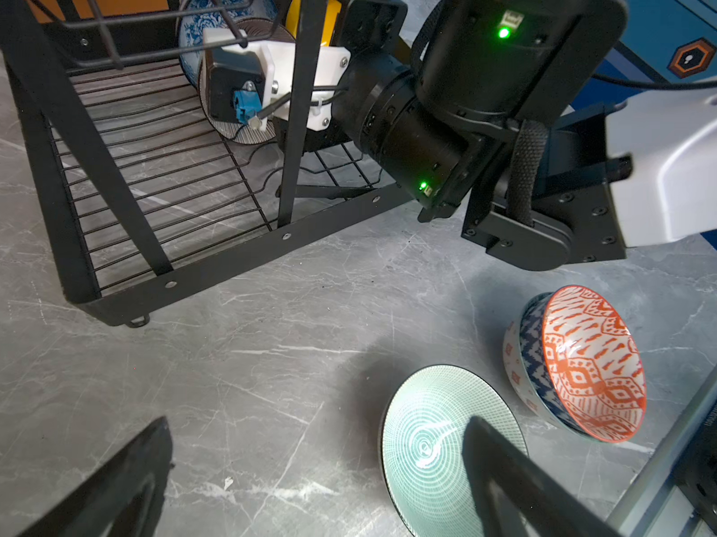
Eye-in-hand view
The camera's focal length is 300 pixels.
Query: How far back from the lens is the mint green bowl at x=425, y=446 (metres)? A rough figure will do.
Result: 0.27 m
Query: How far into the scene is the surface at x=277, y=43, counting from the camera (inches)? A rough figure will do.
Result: 7 in
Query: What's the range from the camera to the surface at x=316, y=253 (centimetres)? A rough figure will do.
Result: 32 cm
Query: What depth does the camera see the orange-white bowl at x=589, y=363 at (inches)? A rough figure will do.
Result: 13 in
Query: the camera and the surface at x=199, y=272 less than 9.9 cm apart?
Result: No
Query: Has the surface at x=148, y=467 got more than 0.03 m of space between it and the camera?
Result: Yes
